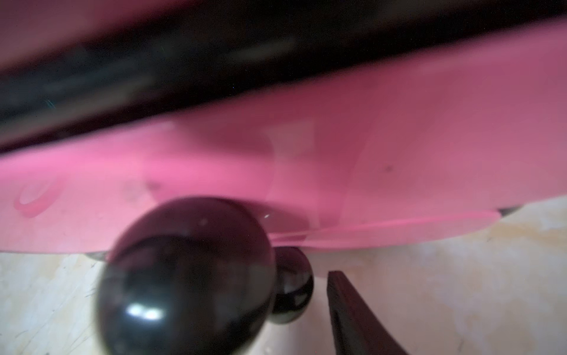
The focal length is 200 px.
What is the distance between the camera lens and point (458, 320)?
99 mm

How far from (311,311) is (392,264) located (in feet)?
0.173

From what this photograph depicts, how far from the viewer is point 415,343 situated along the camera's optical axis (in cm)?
9.9

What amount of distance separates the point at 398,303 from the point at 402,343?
0.053 feet

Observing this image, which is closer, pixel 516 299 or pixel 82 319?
pixel 516 299

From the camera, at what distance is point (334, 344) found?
0.344 ft

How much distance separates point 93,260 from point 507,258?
0.284 meters

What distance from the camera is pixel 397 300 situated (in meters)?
0.108

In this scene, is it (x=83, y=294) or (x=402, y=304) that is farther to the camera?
(x=83, y=294)

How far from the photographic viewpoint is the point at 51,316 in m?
0.151

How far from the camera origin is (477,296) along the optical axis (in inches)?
3.98

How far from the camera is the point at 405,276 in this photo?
0.112m

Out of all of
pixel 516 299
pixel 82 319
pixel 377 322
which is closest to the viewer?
pixel 377 322

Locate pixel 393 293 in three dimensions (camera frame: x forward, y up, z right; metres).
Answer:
(0.110, -0.061, 0.060)

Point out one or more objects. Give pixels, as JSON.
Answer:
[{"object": "larger knob", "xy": [186, 277]}, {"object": "smaller knob", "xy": [291, 286]}]

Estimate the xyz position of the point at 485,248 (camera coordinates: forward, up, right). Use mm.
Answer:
(109, -38, 111)

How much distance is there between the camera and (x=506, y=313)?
96 mm

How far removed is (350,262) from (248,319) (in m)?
0.094
